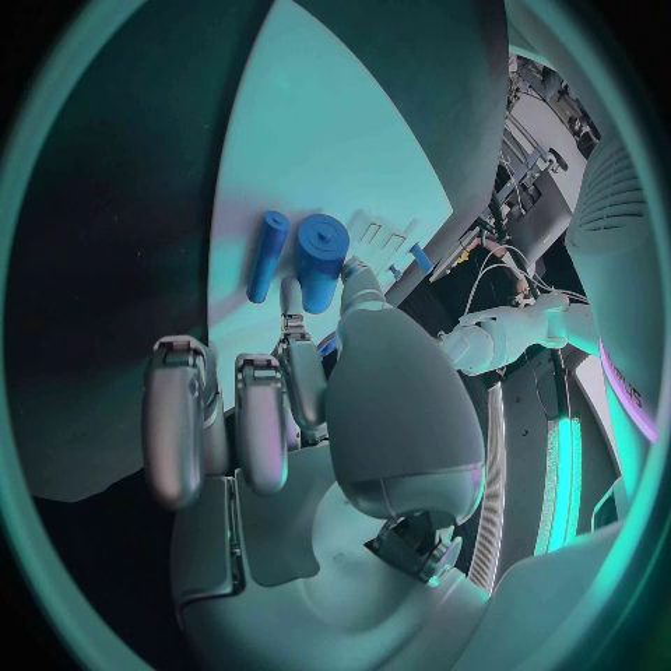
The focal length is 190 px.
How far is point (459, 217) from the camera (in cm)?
36.0
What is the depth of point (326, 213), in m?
0.12
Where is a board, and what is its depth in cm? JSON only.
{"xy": [330, 126], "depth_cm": 7.2}
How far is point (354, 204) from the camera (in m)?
0.13
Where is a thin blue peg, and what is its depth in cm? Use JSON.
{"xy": [266, 255], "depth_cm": 9.5}
